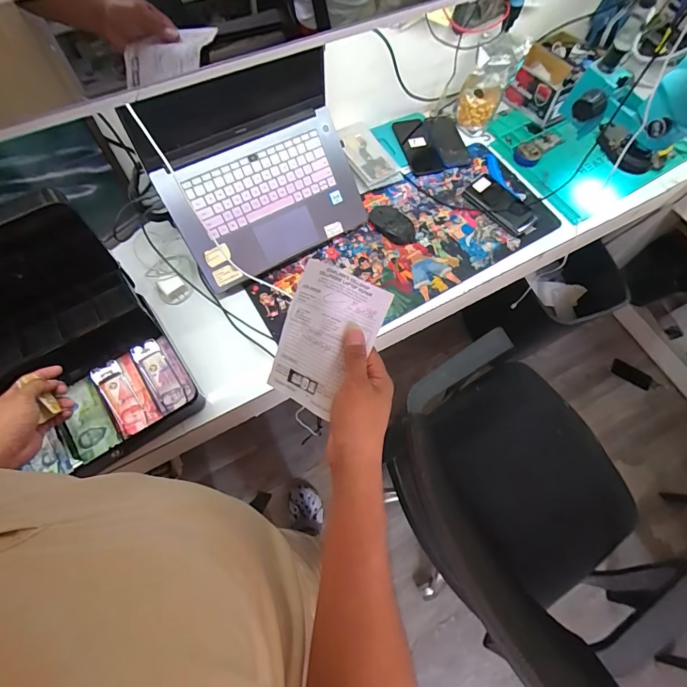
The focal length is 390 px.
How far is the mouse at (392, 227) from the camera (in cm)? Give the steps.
Edges: (372, 209), (414, 241)
Physical span ≈ 11.5 cm
Span in the image = √((414 − 372)² + (241 − 209)²) = 53 px
Depth = focal length × physical span / span in the image = 390 × 11.5 / 53 = 84.6 cm
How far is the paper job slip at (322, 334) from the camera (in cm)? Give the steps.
Edges: (354, 276), (293, 400)
Physical span ≈ 15.1 cm
Span in the image = √((354 − 293)² + (400 − 276)²) = 138 px
Depth = focal length × physical span / span in the image = 390 × 15.1 / 138 = 42.7 cm
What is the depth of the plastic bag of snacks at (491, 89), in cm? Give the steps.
Edges: (511, 35), (463, 131)
Physical span ≈ 25.4 cm
Span in the image = √((511 − 463)² + (131 − 35)²) = 107 px
Depth = focal length × physical span / span in the image = 390 × 25.4 / 107 = 92.6 cm
